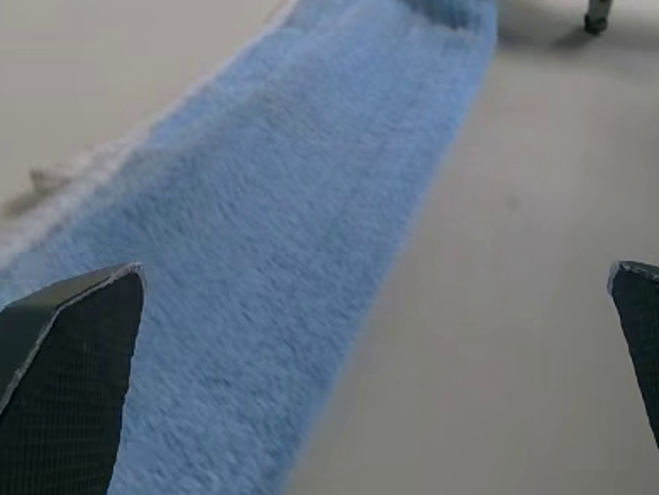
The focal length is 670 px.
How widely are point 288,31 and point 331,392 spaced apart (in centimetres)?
20.2

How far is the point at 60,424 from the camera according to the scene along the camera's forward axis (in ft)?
0.234

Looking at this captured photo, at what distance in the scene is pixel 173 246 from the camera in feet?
0.646

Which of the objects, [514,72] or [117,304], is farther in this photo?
[514,72]

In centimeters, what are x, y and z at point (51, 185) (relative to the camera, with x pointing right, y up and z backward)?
(-9.3, 2.1, -21.9)

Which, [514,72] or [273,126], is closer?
[273,126]

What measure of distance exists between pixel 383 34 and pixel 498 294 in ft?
0.534

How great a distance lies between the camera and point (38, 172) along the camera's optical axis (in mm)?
220

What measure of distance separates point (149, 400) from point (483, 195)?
14.9 cm

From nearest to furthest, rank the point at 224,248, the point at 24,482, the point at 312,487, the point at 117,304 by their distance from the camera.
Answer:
1. the point at 24,482
2. the point at 117,304
3. the point at 312,487
4. the point at 224,248

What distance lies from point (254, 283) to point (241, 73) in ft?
0.422

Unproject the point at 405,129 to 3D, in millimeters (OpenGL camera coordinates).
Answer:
(30, 47, -265)

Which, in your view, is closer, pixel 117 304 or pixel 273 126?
pixel 117 304

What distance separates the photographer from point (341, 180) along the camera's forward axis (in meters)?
0.234

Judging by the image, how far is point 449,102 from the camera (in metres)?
0.288

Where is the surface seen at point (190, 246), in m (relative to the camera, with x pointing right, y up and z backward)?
(-0.041, 0.000, -0.198)

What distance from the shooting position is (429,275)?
21.6 cm

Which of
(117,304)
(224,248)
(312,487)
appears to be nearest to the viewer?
(117,304)

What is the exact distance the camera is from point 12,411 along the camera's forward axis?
0.204ft

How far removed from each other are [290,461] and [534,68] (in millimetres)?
258

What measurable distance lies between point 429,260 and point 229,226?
67 millimetres

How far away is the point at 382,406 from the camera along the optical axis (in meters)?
0.177

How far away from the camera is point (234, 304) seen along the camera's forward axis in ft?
0.608
